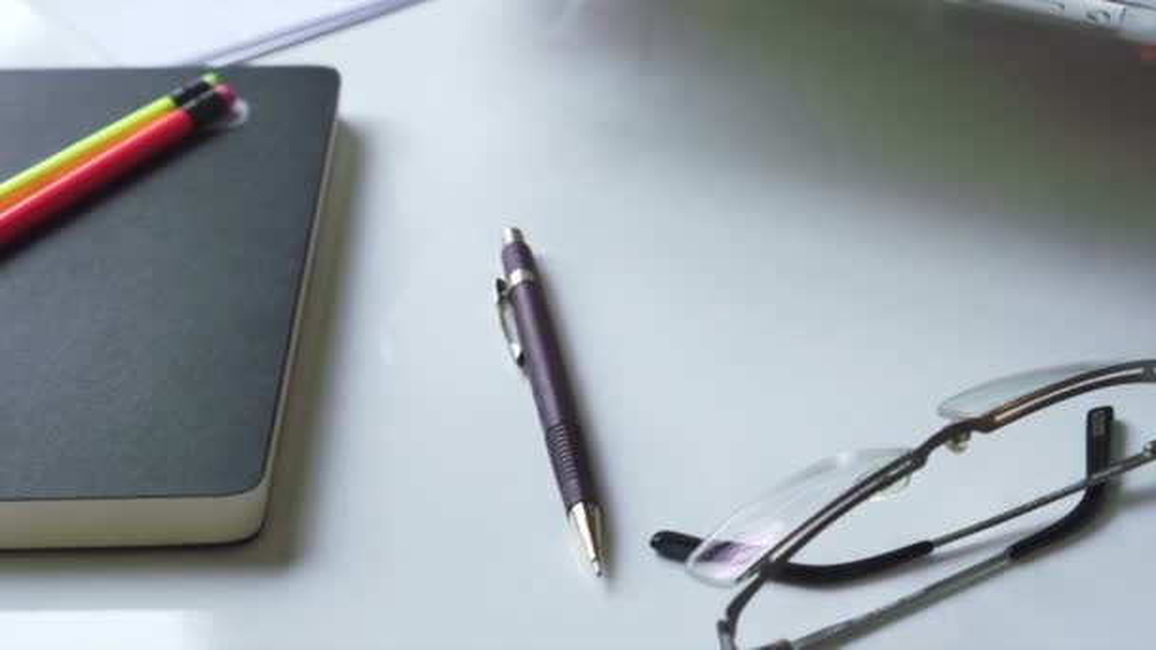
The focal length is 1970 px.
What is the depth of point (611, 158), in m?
0.748
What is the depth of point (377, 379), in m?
0.659
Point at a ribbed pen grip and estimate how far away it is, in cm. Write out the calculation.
Position in the image: (569, 464)
Edges: (559, 422), (578, 500)
Apparent span = √((578 − 559)² + (500 − 422)²) = 80 px
Real span ≈ 2.5 cm
Distance from the camera = focal length × real span ÷ apparent span = 1970 × 2.5 ÷ 80 = 61.6 cm
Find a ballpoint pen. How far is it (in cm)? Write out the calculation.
Position in the image: (550, 392)
Edges: (508, 229), (599, 574)
Apparent span = √((599 − 508)² + (574 − 229)²) = 357 px
Real span ≈ 11.7 cm
Distance from the camera = focal length × real span ÷ apparent span = 1970 × 11.7 ÷ 357 = 64.6 cm
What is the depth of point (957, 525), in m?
0.618
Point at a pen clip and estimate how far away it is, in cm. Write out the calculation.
Position in the image: (506, 320)
Edges: (499, 278), (518, 365)
Apparent span = √((518 − 499)² + (365 − 278)²) = 89 px
Real span ≈ 3.1 cm
Distance from the camera = focal length × real span ÷ apparent span = 1970 × 3.1 ÷ 89 = 68.6 cm
